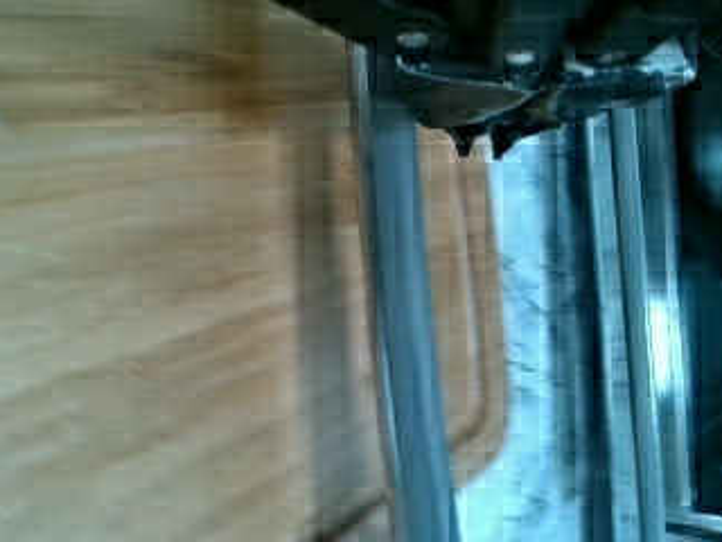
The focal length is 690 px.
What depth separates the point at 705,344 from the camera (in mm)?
382

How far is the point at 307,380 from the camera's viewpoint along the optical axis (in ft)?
0.62

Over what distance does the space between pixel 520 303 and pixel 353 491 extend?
140 millimetres

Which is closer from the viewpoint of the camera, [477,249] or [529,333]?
[477,249]

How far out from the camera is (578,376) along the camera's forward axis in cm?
34.3

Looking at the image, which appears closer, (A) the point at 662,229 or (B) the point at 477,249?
(B) the point at 477,249

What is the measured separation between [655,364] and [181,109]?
0.796 feet

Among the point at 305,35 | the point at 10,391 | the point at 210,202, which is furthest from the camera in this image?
the point at 305,35

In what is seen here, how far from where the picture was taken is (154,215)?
157mm

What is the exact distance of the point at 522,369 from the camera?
30.9 cm

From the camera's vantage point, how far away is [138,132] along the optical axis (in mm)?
155

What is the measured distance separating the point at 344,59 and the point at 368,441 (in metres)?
0.11

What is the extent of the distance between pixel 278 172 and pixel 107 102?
49mm

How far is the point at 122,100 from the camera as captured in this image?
153 millimetres

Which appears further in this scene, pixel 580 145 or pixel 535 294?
pixel 580 145

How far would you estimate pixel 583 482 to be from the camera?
0.34 meters

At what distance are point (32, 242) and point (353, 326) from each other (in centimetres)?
9.3

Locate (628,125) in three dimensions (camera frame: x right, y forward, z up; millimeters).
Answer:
(120, 312, 65)

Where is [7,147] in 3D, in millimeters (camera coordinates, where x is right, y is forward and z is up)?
(-68, 135, 24)

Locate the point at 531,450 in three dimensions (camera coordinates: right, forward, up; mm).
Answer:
(76, 312, -80)

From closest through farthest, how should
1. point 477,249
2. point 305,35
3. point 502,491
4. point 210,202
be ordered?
1. point 210,202
2. point 305,35
3. point 477,249
4. point 502,491

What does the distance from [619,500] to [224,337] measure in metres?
0.23

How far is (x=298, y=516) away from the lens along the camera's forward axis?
0.18 metres
